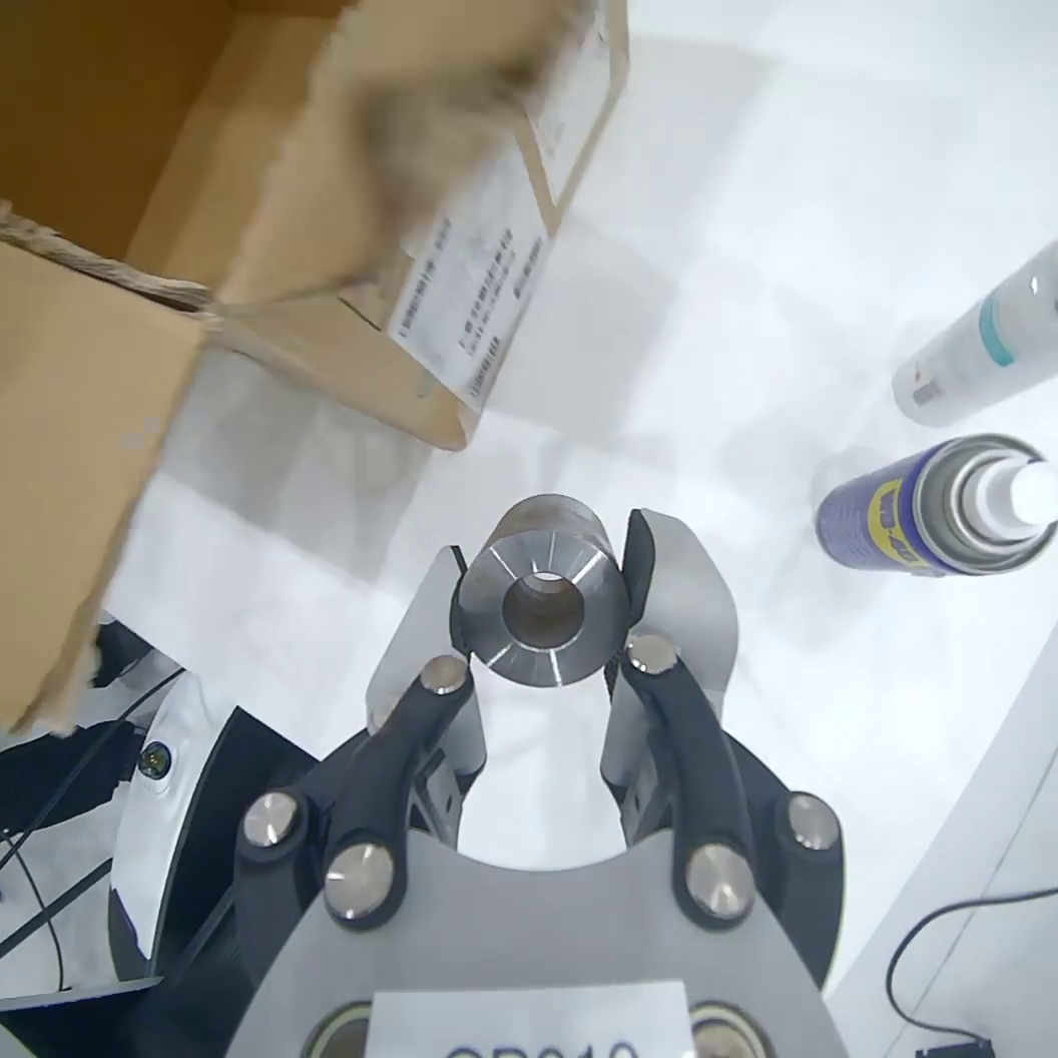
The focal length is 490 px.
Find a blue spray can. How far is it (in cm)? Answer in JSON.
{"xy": [928, 511], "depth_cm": 14.1}
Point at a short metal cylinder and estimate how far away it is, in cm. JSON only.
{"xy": [542, 556], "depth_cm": 10.5}
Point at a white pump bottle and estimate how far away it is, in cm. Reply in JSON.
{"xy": [1028, 322], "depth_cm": 13.9}
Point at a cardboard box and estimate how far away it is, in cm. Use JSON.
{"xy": [57, 401], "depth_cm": 12.1}
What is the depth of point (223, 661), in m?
0.31
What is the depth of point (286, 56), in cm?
29.5
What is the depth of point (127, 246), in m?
0.32
